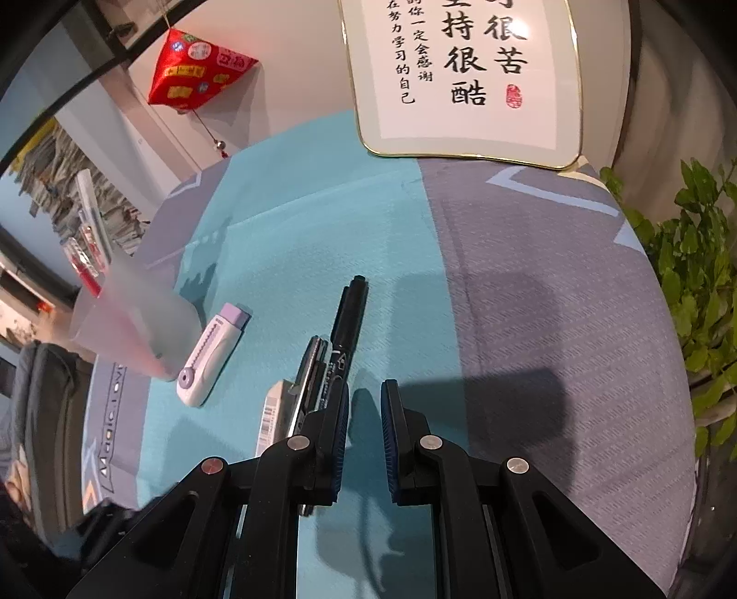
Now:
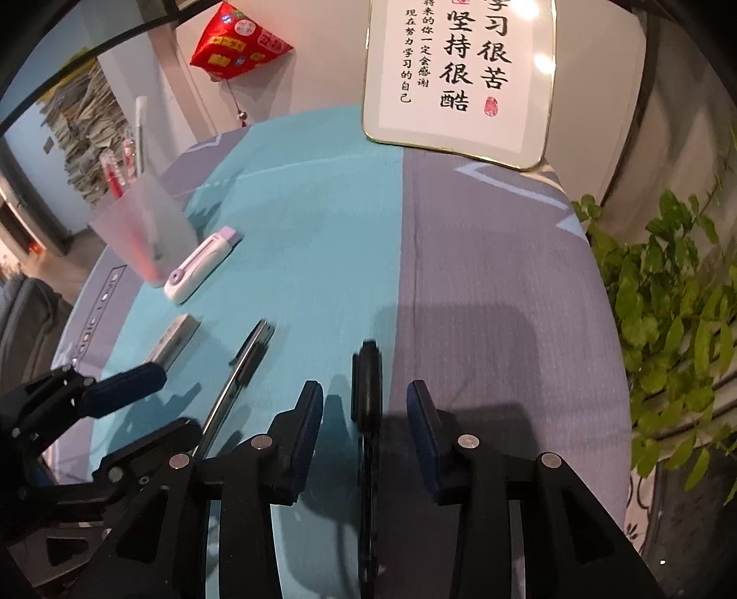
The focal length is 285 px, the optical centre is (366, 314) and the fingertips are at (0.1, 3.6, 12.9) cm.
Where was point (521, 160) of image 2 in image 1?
[559, 158]
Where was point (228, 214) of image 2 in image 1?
[226, 282]
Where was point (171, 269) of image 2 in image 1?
[178, 366]
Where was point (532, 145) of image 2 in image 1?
[568, 138]
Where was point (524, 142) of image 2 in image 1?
[559, 135]
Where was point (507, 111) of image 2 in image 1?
[533, 100]
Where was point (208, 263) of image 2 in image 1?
[218, 357]
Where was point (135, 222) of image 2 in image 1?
[122, 320]
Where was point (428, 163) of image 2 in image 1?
[453, 177]
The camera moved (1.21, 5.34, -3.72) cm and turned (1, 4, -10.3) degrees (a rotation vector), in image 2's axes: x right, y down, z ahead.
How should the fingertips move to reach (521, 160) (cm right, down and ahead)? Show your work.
Match in image 1: (559, 158)
Lens distortion: too large to triangulate
Estimated depth ≈ 21.1 cm
Right of the camera ≈ 14.7 cm
Down from the camera ≈ -14.6 cm
From the fingertips = (right, down, depth) − fingertips = (14.7, -14.6, 21.1) − (0.1, 3.6, 12.9) = (14.6, -18.2, 8.2) cm
Between the fingers? no
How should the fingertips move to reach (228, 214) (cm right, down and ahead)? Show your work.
Match in image 1: (226, 282)
Lens distortion: too large to triangulate
Estimated depth ≈ 24.6 cm
Right of the camera ≈ -13.7 cm
Down from the camera ≈ -10.0 cm
From the fingertips = (right, down, depth) − fingertips = (-13.7, -10.0, 24.6) − (0.1, 3.6, 12.9) = (-13.8, -13.6, 11.7) cm
Between the fingers? no
